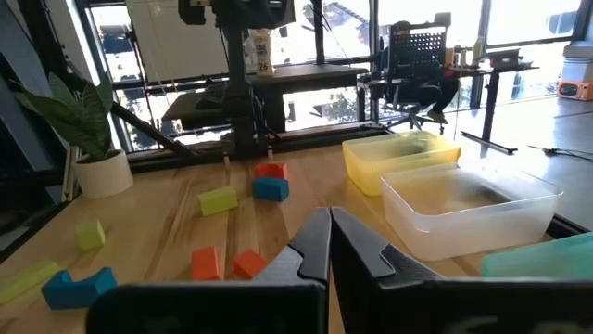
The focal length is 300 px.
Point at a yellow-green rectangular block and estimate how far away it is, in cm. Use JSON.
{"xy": [89, 230], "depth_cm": 43.4}
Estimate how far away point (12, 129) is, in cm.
200.5
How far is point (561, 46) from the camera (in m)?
3.70
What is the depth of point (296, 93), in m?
1.12
